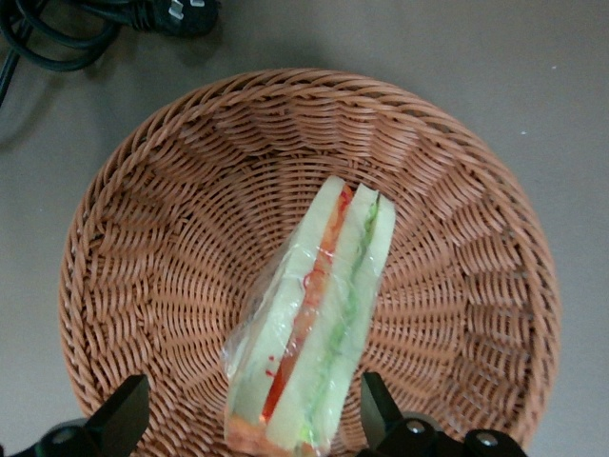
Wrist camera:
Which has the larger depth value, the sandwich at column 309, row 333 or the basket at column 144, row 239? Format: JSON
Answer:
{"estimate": "basket"}
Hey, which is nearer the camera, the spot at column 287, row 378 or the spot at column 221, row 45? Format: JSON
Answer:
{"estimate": "spot at column 287, row 378"}
